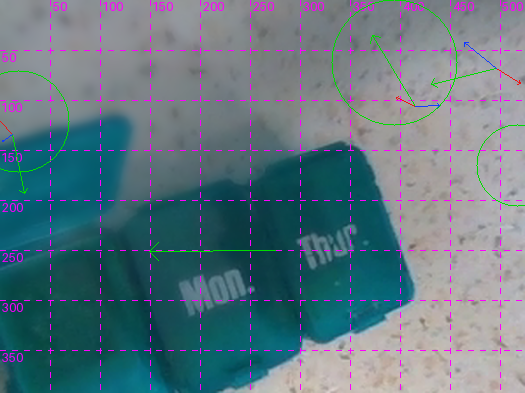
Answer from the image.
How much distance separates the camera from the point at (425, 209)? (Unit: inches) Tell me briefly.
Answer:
7.3 in, roughly.
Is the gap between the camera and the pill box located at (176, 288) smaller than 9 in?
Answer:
Yes.
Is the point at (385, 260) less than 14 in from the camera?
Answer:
Yes.
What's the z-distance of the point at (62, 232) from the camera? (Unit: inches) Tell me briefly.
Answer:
Around 5.0 in.
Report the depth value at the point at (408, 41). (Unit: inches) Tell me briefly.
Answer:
Around 7.5 in.
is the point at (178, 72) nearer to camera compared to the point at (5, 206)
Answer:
No.
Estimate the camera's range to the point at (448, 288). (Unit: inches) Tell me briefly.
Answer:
Close to 7.3 in.
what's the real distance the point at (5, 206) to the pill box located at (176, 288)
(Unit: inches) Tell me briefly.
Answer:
It's about 1.5 in.
